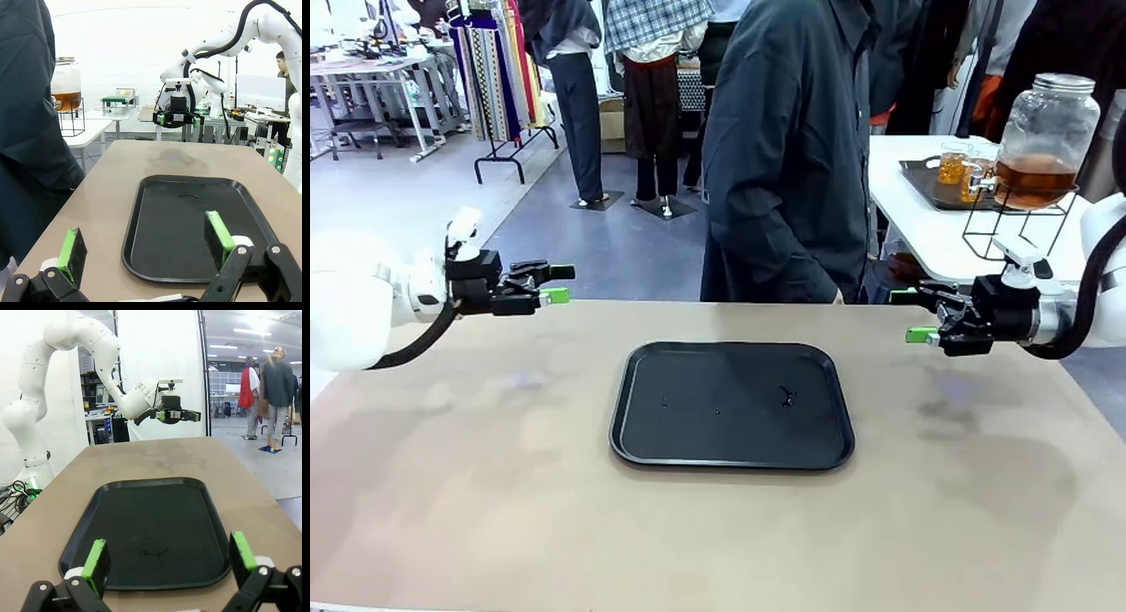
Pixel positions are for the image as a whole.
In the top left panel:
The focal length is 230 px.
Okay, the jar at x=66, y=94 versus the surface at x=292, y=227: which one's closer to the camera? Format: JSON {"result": "surface at x=292, y=227"}
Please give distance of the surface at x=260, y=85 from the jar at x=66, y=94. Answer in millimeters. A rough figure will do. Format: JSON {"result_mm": 2042}
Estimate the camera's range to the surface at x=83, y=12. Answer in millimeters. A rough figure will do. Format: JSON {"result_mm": 3292}
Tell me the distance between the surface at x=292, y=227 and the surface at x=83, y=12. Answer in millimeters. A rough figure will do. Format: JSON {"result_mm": 4120}
